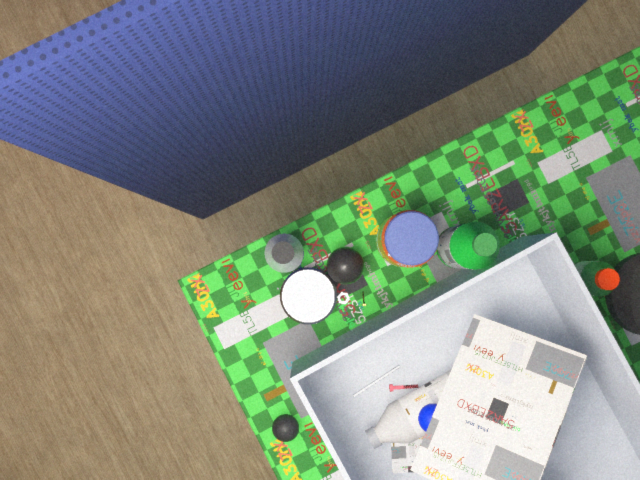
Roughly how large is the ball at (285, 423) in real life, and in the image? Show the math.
Actual size ≈ 3.9 cm
Endpoints: (285, 414), (285, 441)
Apparent size = 441 - 414 = 27 px
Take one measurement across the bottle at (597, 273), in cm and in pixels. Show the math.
Actual size ≈ 5.4 cm
Endpoints: (591, 261), (608, 293)
Apparent size = sqrt((608 - 591)^2 + (293 - 261)^2) = 36 px
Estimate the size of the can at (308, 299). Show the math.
Actual size ≈ 8.4 cm
Endpoints: (308, 267), (308, 324)
Apparent size = 324 - 267 = 57 px
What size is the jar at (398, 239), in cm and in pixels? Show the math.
Actual size ≈ 9.0 cm
Endpoints: (376, 239), (438, 239)
Apparent size = 438 - 376 = 62 px
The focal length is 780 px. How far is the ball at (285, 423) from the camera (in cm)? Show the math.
Distance = focal length * actual size / apparent size = 780 * 3.9 / 27 = 112.7 cm
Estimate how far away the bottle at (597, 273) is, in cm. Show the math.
Distance = focal length * actual size / apparent size = 780 * 5.4 / 36 = 117.0 cm
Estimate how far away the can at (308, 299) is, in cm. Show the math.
Distance = focal length * actual size / apparent size = 780 * 8.4 / 57 = 114.9 cm
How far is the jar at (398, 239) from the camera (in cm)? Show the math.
Distance = focal length * actual size / apparent size = 780 * 9.0 / 62 = 113.2 cm
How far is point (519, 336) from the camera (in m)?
1.071
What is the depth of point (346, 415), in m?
1.191
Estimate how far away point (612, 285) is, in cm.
109.7
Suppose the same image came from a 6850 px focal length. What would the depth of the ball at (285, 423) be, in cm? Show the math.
Distance = focal length * actual size / apparent size = 6850 * 3.9 / 27 = 989.4 cm
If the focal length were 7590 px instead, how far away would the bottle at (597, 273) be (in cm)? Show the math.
Distance = focal length * actual size / apparent size = 7590 * 5.4 / 36 = 1138.5 cm
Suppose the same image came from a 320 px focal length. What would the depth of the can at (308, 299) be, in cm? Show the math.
Distance = focal length * actual size / apparent size = 320 * 8.4 / 57 = 47.2 cm
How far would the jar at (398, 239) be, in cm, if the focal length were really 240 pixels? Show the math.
Distance = focal length * actual size / apparent size = 240 * 9.0 / 62 = 34.8 cm
